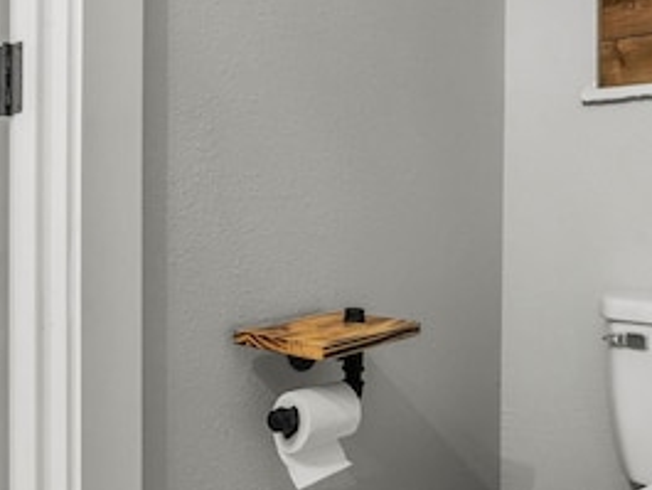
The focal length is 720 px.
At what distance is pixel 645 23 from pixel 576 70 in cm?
15

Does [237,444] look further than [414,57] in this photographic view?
No

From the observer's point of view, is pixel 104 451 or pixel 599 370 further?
pixel 599 370

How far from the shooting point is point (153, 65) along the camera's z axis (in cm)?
86

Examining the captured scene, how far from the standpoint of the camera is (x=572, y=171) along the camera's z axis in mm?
1660

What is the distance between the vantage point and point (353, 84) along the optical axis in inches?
47.5

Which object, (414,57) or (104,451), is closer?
(104,451)

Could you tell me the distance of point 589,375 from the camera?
1645 millimetres

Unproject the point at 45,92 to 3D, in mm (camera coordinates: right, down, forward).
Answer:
(-323, -175, 779)

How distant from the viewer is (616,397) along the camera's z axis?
1478mm

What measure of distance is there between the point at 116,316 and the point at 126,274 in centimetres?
5

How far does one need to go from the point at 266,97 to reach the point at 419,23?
19.2 inches

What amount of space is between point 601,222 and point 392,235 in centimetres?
56

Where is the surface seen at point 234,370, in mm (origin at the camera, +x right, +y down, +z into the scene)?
(-131, 172, 998)

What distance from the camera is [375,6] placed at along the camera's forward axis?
126 centimetres

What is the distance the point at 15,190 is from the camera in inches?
31.9

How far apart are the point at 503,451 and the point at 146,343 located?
114 cm

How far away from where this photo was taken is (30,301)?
0.79 meters

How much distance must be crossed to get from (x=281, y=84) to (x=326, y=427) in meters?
0.49

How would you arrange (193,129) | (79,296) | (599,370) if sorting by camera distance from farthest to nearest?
(599,370) > (193,129) > (79,296)

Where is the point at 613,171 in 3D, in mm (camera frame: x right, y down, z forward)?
(590, -160, 1619)

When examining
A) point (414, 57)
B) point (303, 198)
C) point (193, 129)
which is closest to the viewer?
point (193, 129)

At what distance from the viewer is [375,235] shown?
4.17 ft
